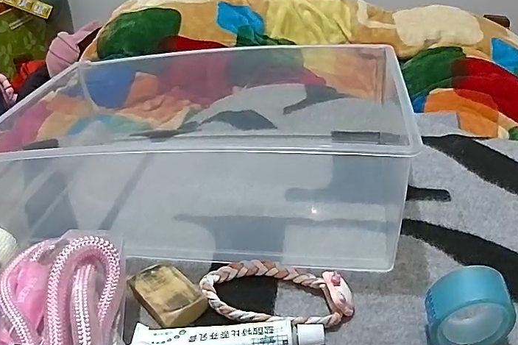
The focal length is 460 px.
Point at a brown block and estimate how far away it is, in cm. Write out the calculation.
Pixel: (168, 296)
Opposite edges: (146, 312), (189, 279)
Span in the image = sqrt((189 - 146)^2 + (312 - 279)^2) = 54 px
True span ≈ 2.7 cm
Depth = focal length * true span / span in the image = 460 * 2.7 / 54 = 23.0 cm
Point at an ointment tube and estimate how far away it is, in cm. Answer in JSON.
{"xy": [226, 340], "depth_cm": 18.5}
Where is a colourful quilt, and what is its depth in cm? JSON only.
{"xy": [316, 18], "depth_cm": 81.3}
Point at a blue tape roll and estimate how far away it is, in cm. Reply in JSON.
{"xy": [469, 309], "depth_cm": 16.0}
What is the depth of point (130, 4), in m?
0.850
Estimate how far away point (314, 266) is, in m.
0.228
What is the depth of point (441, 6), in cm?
77.6
